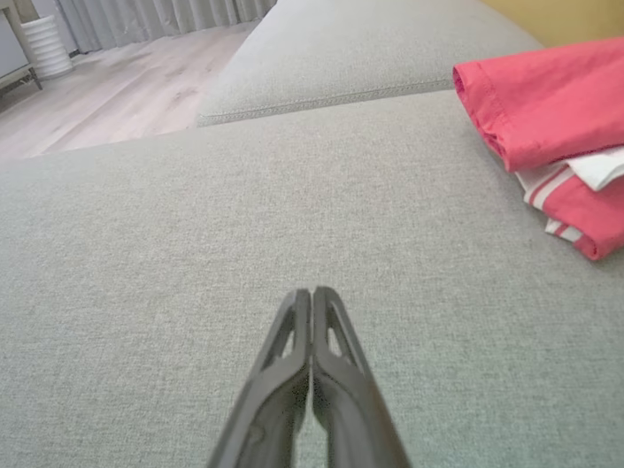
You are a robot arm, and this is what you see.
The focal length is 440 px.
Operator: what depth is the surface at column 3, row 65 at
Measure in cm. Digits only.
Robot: 254.0
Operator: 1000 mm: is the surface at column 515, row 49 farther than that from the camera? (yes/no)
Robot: No
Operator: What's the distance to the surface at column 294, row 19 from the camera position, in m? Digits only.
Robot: 0.977
